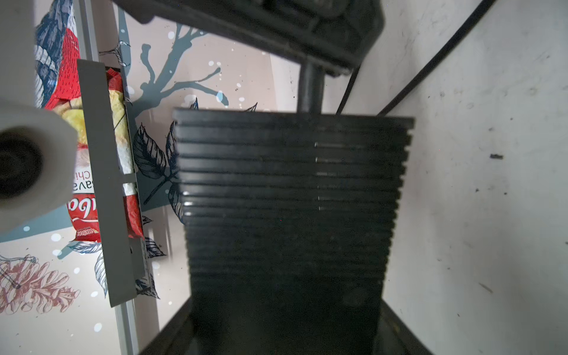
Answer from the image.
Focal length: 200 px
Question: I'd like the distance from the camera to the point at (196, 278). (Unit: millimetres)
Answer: about 66 mm

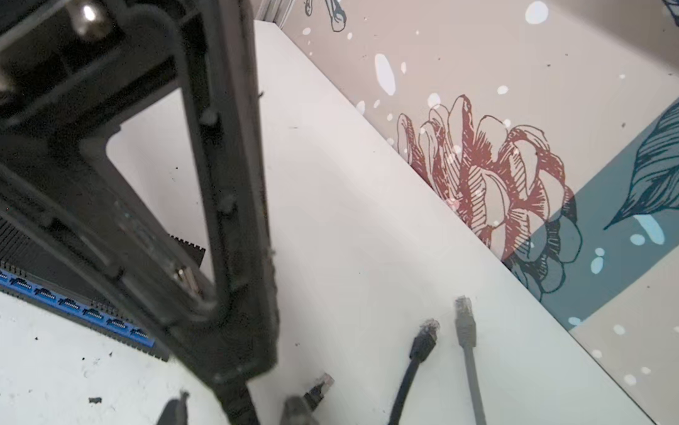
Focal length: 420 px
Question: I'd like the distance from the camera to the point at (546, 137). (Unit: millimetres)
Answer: about 533 mm

